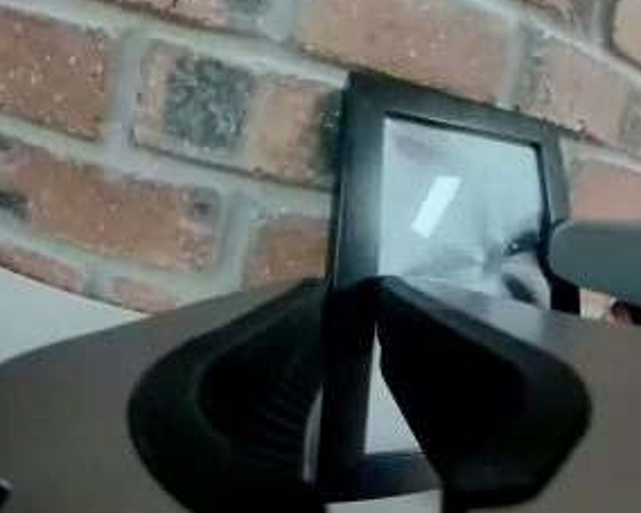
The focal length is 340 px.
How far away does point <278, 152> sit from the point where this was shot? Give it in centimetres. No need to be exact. It's about 14 centimetres away.
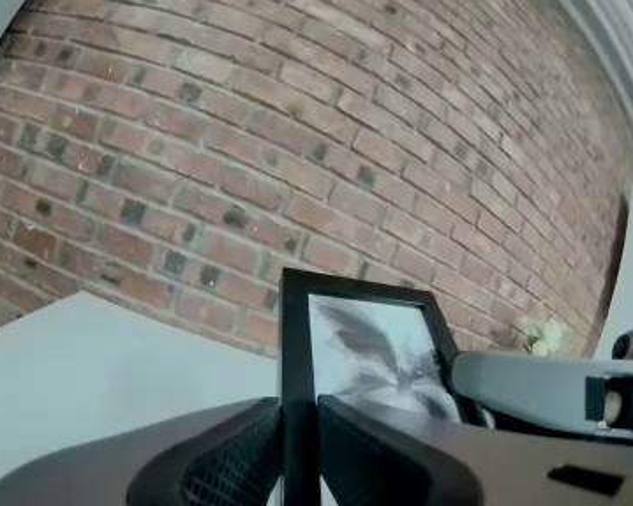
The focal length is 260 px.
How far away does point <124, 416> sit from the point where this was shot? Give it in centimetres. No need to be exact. It's about 19 centimetres away.
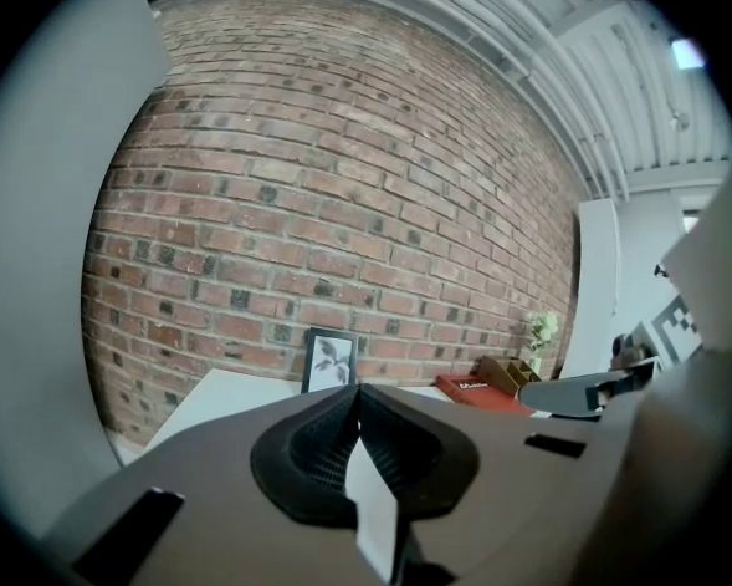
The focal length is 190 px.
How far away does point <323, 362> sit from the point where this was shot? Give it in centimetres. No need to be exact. It's about 37 centimetres away.
